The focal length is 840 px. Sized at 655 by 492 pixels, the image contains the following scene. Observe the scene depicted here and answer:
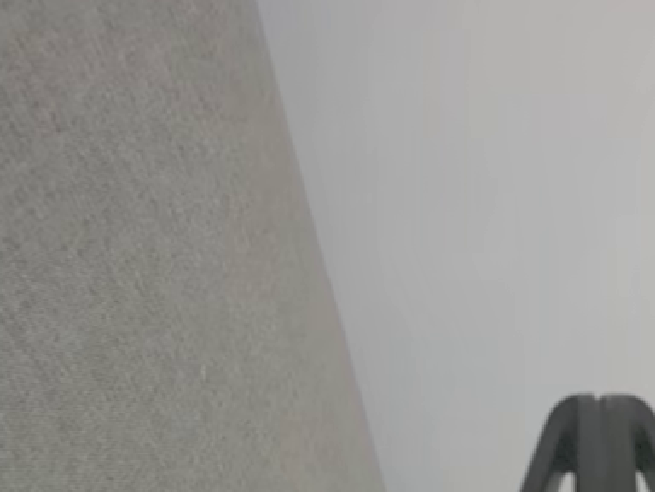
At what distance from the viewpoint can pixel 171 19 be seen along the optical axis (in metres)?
0.29

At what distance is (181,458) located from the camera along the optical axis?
0.27 m

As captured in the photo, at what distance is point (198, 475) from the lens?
0.918 feet

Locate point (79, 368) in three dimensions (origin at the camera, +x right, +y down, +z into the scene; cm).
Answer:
(-5.9, 3.1, 23.5)

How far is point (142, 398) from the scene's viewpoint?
0.26 metres

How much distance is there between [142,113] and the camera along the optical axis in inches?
10.68

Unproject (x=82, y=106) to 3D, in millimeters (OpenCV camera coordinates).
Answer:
(-60, -36, 247)

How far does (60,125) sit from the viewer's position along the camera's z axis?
240mm

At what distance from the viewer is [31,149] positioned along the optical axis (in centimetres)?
22.9

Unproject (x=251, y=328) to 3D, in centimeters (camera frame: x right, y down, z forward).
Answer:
(-2.5, 2.9, 31.8)

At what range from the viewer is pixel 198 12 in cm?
30.9

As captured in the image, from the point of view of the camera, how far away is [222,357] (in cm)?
29.8
